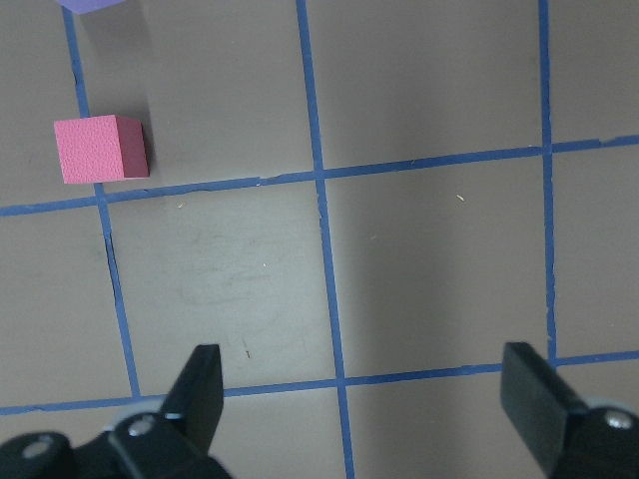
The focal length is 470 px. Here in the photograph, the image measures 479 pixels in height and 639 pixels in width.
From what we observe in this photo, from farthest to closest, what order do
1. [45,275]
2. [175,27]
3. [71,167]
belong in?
1. [45,275]
2. [175,27]
3. [71,167]

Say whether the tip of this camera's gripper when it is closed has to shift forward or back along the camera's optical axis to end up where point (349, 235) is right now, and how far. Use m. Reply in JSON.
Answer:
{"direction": "forward", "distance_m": 0.352}

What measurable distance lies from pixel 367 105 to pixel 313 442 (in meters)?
0.392

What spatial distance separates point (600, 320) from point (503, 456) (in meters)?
0.195

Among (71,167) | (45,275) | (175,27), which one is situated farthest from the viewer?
(45,275)

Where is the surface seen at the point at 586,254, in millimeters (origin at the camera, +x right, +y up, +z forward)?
(282, -19, 508)

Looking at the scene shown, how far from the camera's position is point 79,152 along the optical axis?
445mm

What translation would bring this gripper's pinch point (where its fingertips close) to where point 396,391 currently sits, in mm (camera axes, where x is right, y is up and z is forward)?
(68, -140, 382)

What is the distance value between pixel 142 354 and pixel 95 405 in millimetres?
89

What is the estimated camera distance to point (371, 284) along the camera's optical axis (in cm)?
52.0

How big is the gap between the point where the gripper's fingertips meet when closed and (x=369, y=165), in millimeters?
359

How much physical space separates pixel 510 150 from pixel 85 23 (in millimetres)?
461

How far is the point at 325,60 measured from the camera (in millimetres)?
480

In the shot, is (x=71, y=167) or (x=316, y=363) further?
(x=316, y=363)

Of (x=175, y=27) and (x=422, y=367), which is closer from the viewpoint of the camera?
(x=175, y=27)

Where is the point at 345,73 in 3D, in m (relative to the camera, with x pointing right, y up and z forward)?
(0.019, 0.170, 0.482)

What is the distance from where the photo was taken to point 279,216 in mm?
510

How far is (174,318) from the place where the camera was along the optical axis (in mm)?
533

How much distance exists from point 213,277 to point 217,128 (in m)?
0.164

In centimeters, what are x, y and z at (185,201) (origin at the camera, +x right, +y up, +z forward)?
(-15.6, 4.0, 50.9)

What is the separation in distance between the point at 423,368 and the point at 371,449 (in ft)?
0.388

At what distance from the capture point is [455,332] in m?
0.527

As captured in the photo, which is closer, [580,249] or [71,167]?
[71,167]

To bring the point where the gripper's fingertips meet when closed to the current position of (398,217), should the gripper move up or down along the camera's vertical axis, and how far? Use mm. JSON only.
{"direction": "up", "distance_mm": 61}

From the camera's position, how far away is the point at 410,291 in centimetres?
52.0

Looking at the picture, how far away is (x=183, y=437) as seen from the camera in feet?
0.339

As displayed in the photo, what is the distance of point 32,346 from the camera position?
0.543m
